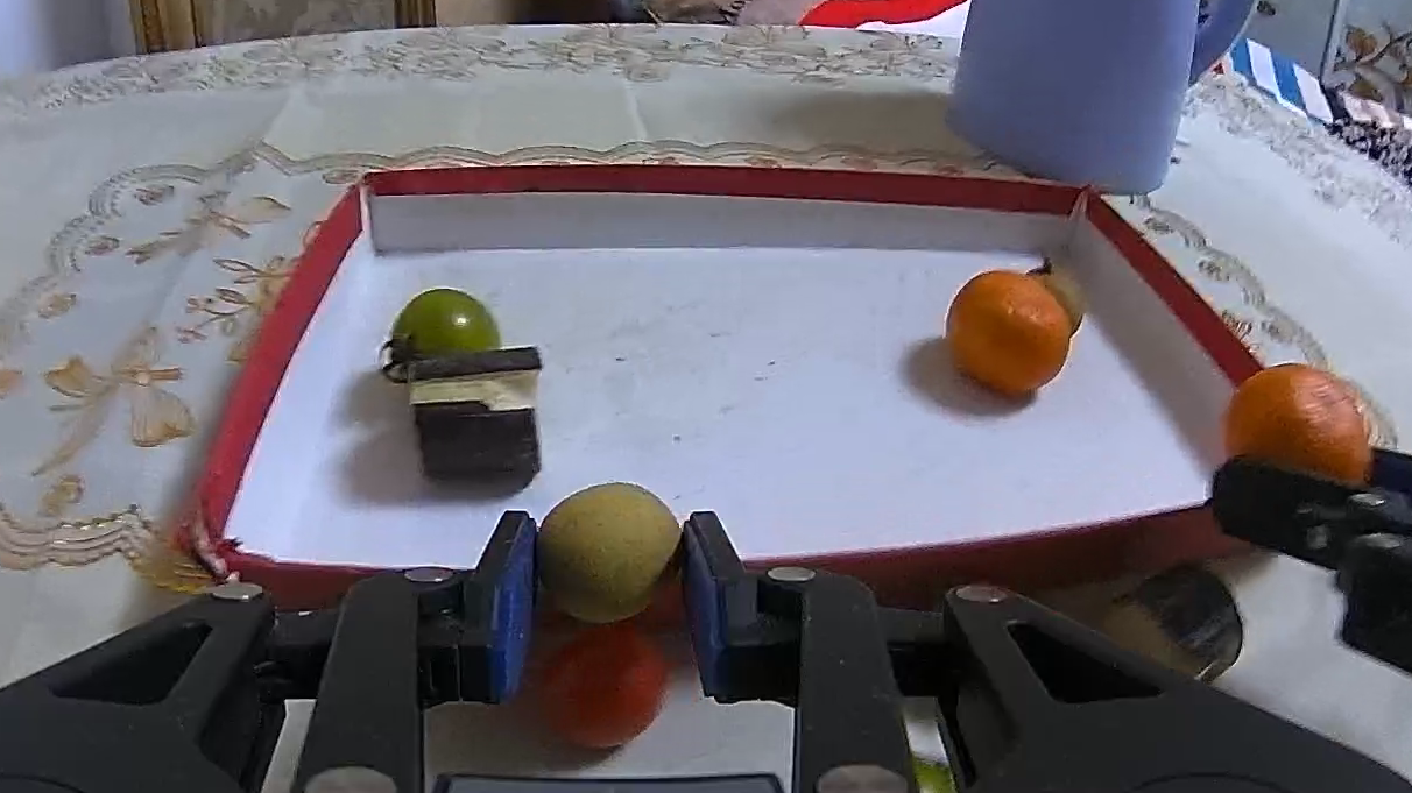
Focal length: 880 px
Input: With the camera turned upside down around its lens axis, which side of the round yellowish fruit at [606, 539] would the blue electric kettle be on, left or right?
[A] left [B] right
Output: [A]
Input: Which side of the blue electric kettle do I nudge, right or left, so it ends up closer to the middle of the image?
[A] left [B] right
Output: [B]
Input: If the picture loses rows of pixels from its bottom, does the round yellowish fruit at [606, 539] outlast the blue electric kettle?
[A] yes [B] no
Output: [B]
